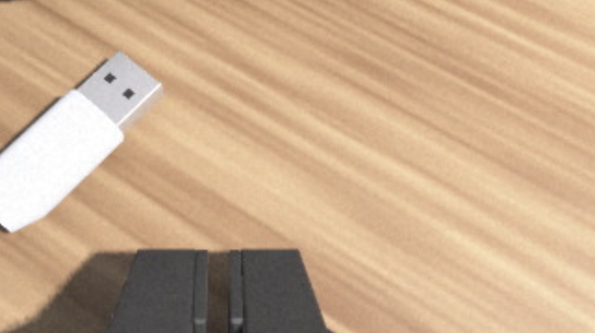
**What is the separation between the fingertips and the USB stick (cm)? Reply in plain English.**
The USB stick is located 3.9 cm from the end effector's fingertips.

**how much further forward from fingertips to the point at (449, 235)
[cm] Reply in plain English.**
In the pointing direction, the distance still to close between the jaws and the point at (449, 235) is 1.2 cm.

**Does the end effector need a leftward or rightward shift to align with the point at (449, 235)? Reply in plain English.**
With the gripper as reference, the point at (449, 235) sits to the right.

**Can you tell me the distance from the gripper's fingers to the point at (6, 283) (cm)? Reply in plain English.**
The Euclidean distance from the gripper fingertips to the point at (6, 283) is 4.2 cm.

